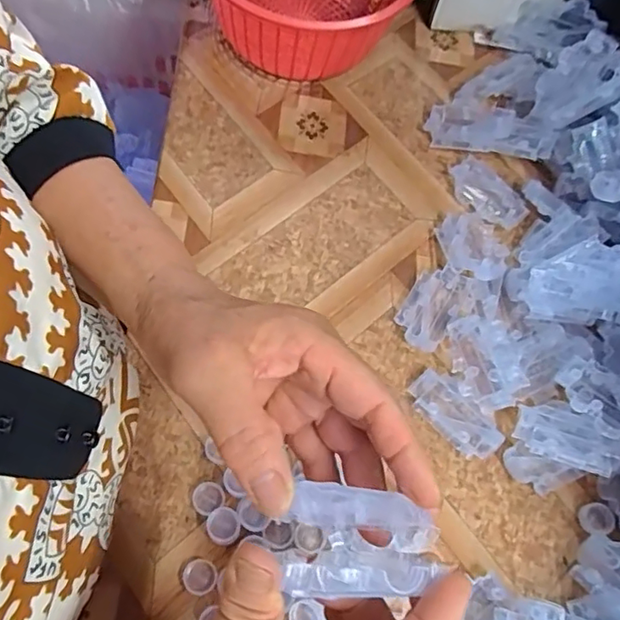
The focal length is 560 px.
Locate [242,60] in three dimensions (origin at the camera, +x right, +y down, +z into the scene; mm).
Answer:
(-61, -218, 515)

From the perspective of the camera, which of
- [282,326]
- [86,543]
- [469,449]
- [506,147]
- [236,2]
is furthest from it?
[506,147]

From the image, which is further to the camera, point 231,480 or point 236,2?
point 236,2

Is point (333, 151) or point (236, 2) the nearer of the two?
point (236, 2)

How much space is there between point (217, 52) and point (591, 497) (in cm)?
47.0

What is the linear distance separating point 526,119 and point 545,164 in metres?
0.042

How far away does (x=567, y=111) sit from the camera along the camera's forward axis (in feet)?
1.528

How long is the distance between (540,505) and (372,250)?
0.220 m

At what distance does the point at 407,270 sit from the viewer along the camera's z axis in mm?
447

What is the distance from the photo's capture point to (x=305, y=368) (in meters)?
0.238

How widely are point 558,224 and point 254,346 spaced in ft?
1.028

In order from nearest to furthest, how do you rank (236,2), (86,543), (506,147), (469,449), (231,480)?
1. (86,543)
2. (231,480)
3. (469,449)
4. (236,2)
5. (506,147)

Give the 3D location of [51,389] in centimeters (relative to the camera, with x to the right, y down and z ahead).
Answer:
(-11.6, 3.6, 24.2)

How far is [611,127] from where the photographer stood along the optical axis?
461mm

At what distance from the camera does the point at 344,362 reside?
234 mm

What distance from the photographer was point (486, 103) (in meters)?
0.504

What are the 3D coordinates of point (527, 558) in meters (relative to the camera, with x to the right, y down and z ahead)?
(0.140, 0.162, 0.361)

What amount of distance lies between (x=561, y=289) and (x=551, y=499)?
0.470 feet

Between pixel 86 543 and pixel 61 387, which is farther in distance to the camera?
pixel 86 543

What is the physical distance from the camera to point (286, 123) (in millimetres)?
496

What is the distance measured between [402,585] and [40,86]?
1.018 feet

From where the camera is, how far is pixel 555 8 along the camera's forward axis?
540 mm

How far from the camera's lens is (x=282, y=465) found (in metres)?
0.215
